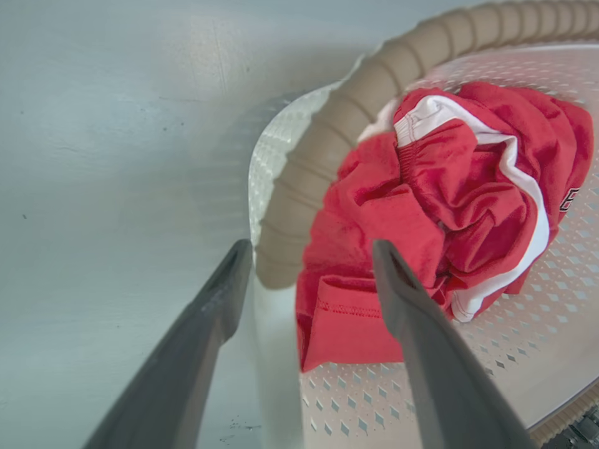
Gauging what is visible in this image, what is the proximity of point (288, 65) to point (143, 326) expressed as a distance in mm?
211

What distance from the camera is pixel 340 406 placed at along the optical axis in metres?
0.194

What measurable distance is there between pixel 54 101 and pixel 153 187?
0.225ft

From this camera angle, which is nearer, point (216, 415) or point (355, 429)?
point (355, 429)

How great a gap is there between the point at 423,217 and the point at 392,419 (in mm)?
133

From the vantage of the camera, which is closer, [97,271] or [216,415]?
[97,271]

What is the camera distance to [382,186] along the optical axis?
0.179 meters

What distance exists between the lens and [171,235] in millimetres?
212

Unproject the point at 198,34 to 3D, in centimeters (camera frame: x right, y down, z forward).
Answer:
(-6.2, -11.6, 19.1)

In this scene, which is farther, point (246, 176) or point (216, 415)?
point (216, 415)

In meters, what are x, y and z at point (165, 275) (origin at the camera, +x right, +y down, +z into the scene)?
(-0.094, 0.036, 0.217)

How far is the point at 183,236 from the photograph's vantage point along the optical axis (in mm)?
214

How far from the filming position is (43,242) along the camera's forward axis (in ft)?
0.620

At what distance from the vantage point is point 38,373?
205 mm

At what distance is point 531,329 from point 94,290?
1.107 ft

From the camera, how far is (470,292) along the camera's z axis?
0.206 meters

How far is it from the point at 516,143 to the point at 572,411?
190mm

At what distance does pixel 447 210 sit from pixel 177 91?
7.09 inches

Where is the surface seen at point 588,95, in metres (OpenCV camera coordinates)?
(0.184, -0.083, 0.183)

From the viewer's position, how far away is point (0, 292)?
18.6cm

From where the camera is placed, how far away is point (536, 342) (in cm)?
23.5
